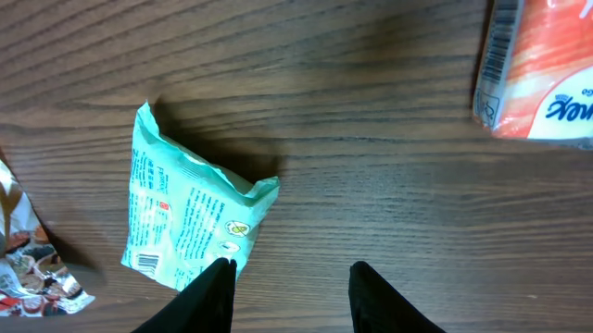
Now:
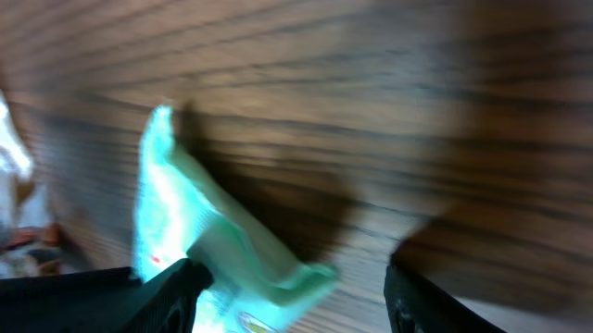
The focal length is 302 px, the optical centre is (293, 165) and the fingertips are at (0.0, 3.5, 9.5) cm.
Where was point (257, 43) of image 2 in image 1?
[201, 50]
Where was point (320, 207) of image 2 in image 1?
[261, 149]
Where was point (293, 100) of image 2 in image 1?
[231, 83]
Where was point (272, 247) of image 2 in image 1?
[236, 177]
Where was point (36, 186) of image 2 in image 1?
[22, 194]
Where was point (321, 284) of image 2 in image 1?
[270, 190]
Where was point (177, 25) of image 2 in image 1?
[141, 44]
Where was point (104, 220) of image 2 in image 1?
[94, 208]
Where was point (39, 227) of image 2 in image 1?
[28, 230]
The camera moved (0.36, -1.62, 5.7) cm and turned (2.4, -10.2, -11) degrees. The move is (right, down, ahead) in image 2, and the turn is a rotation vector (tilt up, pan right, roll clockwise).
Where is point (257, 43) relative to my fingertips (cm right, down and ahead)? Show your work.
In image 1: (201, 50)
Lens distortion: small
Without the rotation = (201, 50) rotated by (-2.4, 10.2, 11) degrees = (279, 58)
Parallax in x = 279 - 257 = 22 px
Pixels from centre = 279 - 293 = -14 px
Depth = (focal length * move right - pixels from centre * move ahead) / parallax = (302 * 0.36 - (-14) * 5.7) / 22 = (108.72 - (-79.8)) / 22 = 188.52 / 22 = 8.6 cm
Right of the camera = (x - centre x) * depth / focal length = (257 - 293) * 8.6 / 302 = -1.0 cm
Down from the camera = (y - centre y) * depth / focal length = (43 - 165) * 8.6 / 302 = -3.5 cm
From the fingertips = (right, down, depth) - fingertips = (-1.0, -3.5, 8.6) - (0.0, 3.5, 9.5) = (-1.0, -7.0, -0.9) cm
Between the fingers? no
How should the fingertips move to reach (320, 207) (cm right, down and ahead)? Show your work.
In image 1: (261, 149)
Lens distortion: small
Without the rotation = (261, 149) rotated by (-2.4, 10.2, 11) degrees = (317, 161)
Parallax in y = 161 - 207 = -46 px
Pixels from centre = 161 - 165 = -4 px
Depth = (focal length * move down - pixels from centre * move ahead) / parallax = (302 * (-1.62) - (-4) * 5.7) / (-46) = (-489.24 - (-22.8)) / (-46) = -466.44 / (-46) = 10.1 cm
Right of the camera = (x - centre x) * depth / focal length = (320 - 293) * 10.1 / 302 = 0.9 cm
Down from the camera = (y - centre y) * depth / focal length = (207 - 165) * 10.1 / 302 = 1.4 cm
From the fingertips = (right, down, depth) - fingertips = (0.9, 1.4, 10.1) - (0.0, 3.5, 9.5) = (0.9, -2.1, 0.6) cm
Between the fingers? maybe
